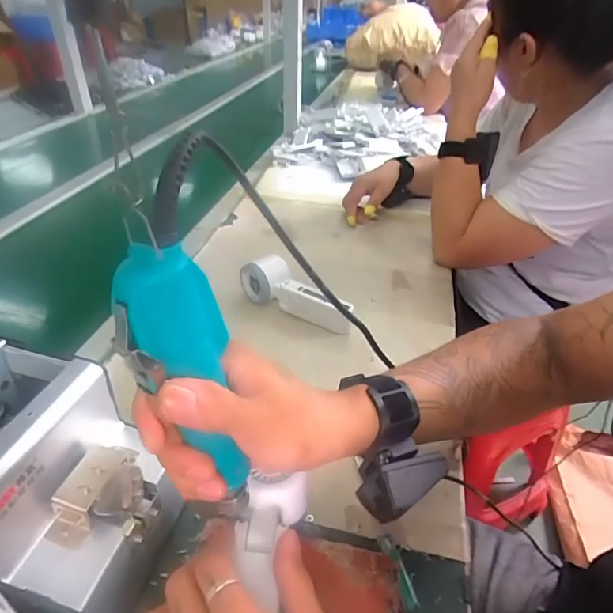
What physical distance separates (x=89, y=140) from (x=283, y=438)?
5.066 ft

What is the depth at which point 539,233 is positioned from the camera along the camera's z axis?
631mm

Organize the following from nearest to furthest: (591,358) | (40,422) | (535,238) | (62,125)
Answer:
(40,422), (591,358), (535,238), (62,125)

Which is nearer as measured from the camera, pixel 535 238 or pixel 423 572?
pixel 423 572

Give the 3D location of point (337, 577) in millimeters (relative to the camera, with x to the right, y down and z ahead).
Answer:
(21, 189, 317)

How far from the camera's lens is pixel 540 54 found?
1.955 ft

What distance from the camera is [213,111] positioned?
1.513m

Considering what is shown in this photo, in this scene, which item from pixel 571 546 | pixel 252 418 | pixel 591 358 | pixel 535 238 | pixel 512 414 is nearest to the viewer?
pixel 252 418

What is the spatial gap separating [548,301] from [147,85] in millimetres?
1698

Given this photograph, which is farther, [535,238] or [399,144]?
[399,144]

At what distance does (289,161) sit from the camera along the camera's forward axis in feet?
3.380

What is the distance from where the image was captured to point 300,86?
49.40 inches

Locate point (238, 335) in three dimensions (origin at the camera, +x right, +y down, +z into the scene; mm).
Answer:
(-85, 36, 556)

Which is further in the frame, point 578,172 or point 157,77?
point 157,77

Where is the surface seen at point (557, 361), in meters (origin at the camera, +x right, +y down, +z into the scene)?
(0.207, 0.045, 0.374)

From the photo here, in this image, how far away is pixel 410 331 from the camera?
591 millimetres

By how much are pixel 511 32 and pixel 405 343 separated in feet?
1.459

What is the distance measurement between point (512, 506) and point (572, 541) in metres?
0.193

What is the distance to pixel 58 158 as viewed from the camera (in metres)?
1.553

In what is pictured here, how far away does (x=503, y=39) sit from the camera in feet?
2.003

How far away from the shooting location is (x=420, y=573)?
0.357 metres

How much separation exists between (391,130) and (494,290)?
1.782 ft

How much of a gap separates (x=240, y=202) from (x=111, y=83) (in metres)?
1.153
